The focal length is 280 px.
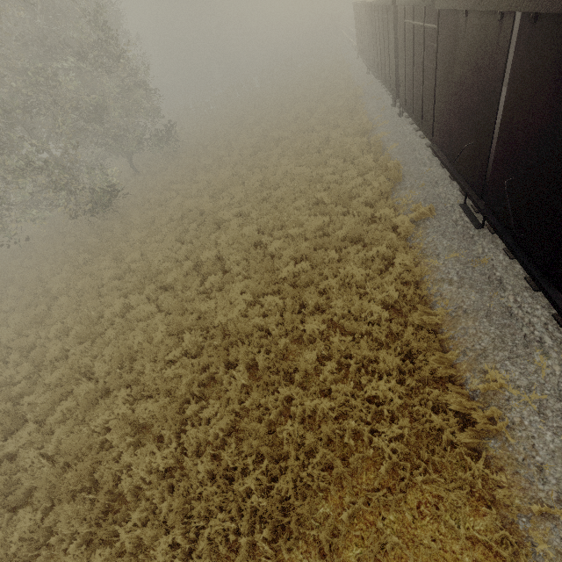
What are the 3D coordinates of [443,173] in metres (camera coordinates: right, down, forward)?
(5.81, -3.86, 10.08)

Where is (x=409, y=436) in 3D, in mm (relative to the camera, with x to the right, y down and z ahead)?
(2448, 2966, 5348)

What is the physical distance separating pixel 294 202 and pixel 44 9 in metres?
16.7

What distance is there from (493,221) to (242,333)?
256 inches

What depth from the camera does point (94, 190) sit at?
16250 millimetres

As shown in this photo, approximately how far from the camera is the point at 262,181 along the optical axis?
51.1 feet

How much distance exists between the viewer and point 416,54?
9.56 m

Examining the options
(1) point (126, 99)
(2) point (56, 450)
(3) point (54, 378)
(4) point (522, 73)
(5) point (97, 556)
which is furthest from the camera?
(1) point (126, 99)

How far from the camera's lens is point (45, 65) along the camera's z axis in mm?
16359

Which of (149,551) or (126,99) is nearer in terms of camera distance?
(149,551)

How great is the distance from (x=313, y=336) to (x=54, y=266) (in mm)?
16362

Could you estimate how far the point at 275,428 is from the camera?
244 inches

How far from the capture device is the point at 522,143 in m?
4.73

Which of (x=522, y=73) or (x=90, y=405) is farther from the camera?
(x=90, y=405)

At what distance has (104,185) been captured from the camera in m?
17.0

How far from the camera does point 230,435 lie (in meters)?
6.41

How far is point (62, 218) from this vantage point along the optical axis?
2256 cm

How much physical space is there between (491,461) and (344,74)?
113ft

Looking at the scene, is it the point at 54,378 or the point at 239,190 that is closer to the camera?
the point at 54,378

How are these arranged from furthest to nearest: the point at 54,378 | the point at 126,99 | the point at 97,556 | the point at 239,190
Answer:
the point at 126,99 → the point at 239,190 → the point at 54,378 → the point at 97,556

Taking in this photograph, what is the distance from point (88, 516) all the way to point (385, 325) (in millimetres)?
7579

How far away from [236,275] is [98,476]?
254 inches
